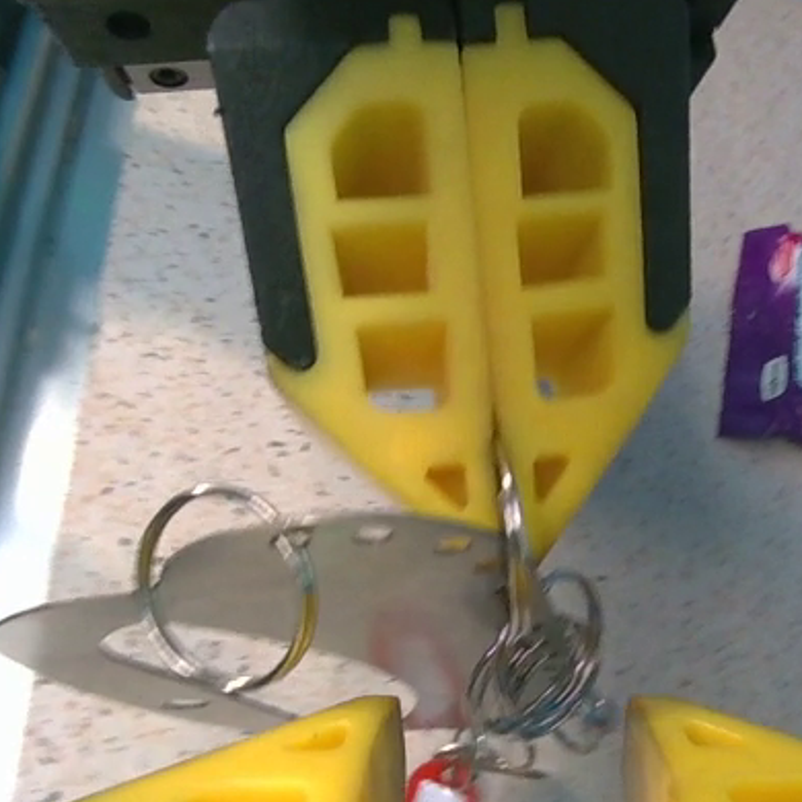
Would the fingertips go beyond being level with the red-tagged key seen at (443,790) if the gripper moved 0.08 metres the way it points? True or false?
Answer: False.
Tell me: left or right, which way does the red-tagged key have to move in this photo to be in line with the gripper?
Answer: Right.
